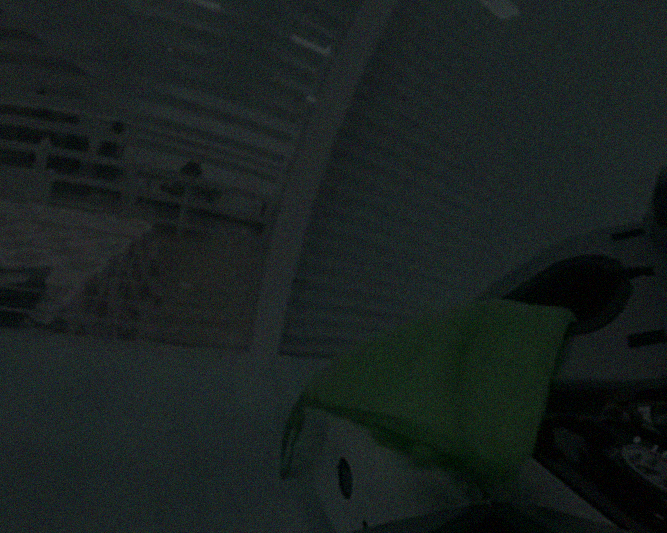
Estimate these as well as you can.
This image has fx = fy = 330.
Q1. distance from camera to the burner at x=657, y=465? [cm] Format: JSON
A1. {"result_cm": 13.4}

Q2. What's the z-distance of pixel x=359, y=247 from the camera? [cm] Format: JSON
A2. {"result_cm": 43.5}

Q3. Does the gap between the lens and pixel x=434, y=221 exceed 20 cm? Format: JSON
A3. {"result": true}

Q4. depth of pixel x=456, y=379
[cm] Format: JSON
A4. {"result_cm": 10.5}

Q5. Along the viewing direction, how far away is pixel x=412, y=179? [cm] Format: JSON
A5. {"result_cm": 43.0}

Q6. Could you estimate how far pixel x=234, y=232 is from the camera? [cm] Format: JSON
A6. {"result_cm": 37.9}

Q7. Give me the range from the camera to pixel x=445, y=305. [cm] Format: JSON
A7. {"result_cm": 48.8}

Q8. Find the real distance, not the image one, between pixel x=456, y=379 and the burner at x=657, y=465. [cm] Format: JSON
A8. {"result_cm": 21.5}

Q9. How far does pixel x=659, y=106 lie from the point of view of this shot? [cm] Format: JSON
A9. {"result_cm": 50.3}

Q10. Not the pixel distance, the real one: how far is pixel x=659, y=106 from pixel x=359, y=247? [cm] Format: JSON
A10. {"result_cm": 75.9}

